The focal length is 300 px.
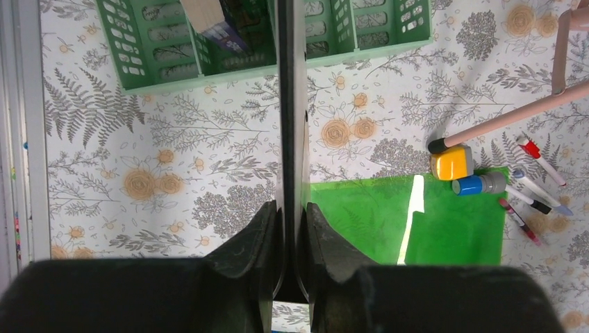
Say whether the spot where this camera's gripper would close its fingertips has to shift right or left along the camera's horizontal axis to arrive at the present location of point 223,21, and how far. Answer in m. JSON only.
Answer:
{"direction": "left", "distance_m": 0.043}

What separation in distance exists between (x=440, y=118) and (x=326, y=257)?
40.7cm

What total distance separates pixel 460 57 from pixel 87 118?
0.502m

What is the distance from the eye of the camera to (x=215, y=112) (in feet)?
1.296

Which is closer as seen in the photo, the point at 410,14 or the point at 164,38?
the point at 410,14

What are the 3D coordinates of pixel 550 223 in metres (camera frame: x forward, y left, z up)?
(0.482, -0.415, -0.088)

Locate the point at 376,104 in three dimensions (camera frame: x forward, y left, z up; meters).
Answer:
(0.410, -0.110, 0.090)

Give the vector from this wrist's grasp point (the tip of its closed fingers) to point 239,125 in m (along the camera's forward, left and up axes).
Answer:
(0.253, 0.073, 0.079)

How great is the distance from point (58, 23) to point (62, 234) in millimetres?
280

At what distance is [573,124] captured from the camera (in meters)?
0.441

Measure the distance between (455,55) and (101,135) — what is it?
1.599 ft

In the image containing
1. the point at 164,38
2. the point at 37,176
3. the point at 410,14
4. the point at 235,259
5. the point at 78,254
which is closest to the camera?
the point at 235,259

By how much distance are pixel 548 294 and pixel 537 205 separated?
0.185 meters

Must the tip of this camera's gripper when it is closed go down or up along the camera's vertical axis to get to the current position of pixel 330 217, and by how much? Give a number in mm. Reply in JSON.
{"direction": "down", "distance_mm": 53}

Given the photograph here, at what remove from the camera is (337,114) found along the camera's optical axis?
1.341 feet

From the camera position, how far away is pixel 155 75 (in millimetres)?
374

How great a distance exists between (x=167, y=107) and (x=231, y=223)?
0.181m

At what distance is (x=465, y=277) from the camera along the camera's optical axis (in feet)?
0.106

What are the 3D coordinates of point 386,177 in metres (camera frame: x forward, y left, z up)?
(0.438, -0.133, -0.012)

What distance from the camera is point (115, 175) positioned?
0.405 m

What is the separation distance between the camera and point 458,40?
1.304 feet

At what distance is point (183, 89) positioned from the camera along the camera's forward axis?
0.378 meters

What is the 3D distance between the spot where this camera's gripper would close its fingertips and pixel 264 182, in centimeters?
27.9

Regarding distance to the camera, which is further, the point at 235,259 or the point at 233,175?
the point at 233,175

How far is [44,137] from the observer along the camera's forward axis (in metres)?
0.389

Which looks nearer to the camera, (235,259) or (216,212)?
(235,259)

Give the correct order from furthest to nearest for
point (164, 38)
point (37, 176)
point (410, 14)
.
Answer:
point (37, 176)
point (164, 38)
point (410, 14)
